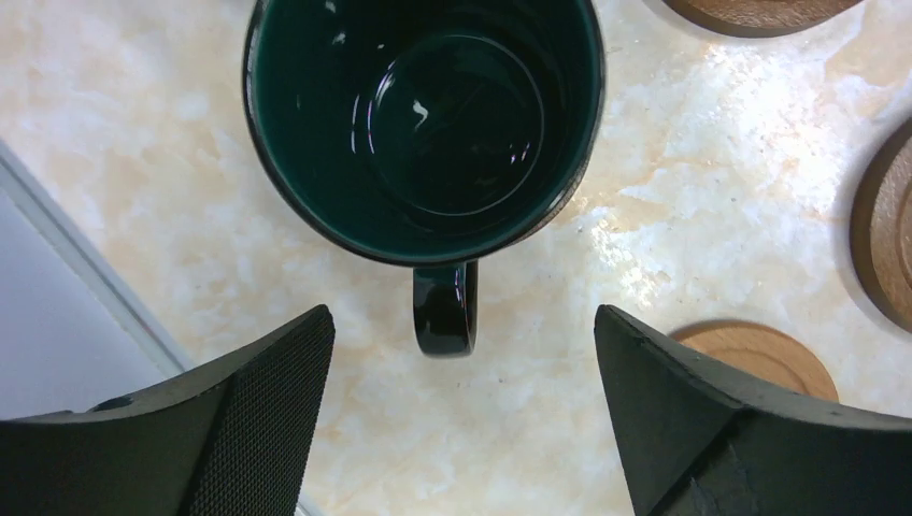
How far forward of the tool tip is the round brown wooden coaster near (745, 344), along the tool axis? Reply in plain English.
Around 18 mm to go.
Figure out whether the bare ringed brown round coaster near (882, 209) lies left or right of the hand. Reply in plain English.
Confirmed: right.
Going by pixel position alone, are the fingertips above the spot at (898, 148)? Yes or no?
No.
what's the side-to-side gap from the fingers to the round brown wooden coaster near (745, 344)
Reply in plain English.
I'd say 121 mm to the right.
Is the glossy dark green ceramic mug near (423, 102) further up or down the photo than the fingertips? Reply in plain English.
The glossy dark green ceramic mug near (423, 102) is further up in the photo.
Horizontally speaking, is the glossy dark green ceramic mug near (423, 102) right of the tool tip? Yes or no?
No
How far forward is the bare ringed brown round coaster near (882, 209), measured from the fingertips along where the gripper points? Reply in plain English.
Around 50 mm forward.
